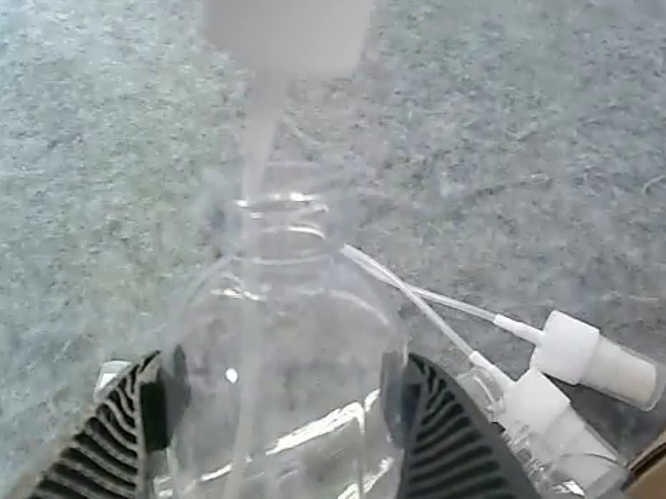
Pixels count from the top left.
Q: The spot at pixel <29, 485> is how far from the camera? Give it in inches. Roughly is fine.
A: Around 3 inches
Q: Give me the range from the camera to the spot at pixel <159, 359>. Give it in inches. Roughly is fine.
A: Around 5 inches
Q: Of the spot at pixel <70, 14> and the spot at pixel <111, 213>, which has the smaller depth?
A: The spot at pixel <111, 213>
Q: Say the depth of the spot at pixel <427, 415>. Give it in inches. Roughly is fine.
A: Around 4 inches
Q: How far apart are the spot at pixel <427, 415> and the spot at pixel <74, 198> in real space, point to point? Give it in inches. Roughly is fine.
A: Around 9 inches
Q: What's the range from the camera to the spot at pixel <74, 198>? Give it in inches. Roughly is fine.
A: Around 11 inches
